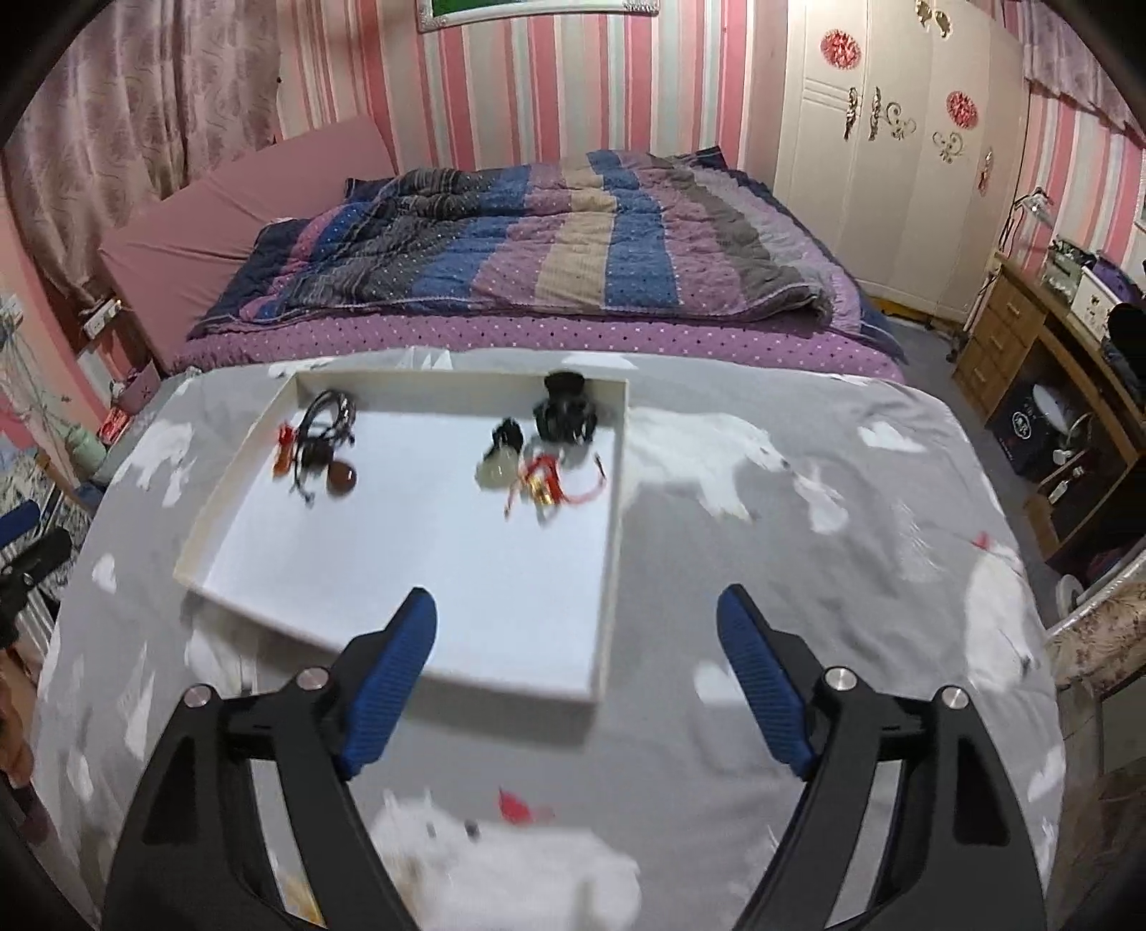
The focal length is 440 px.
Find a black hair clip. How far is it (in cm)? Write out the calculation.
Position in the image: (566, 415)
Endpoints: (565, 372), (565, 443)
Size in pixels = 443 - 372 = 71 px
Physical size ≈ 5.5 cm
Distance = focal length × physical size / size in pixels = 440 × 5.5 / 71 = 34.1 cm
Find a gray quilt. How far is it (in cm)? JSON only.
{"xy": [841, 495], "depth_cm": 30.5}
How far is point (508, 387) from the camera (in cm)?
35.7
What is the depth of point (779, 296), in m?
0.853
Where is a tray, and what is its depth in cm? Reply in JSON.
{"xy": [523, 589], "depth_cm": 27.1}
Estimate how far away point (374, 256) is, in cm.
118.0
